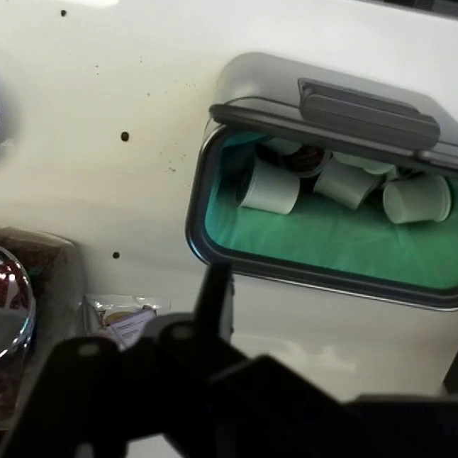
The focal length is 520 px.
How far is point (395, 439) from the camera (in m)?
0.08
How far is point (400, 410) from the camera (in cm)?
9.4
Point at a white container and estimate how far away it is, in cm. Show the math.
Location: (417, 199)
Edges: (382, 200), (451, 197)
Size in the image = √((451 − 382)² + (200 − 197)²) = 69 px
Real size ≈ 6.1 cm
Distance = focal length × real size / size in the image = 520 × 6.1 / 69 = 46.0 cm
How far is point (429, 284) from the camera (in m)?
0.43
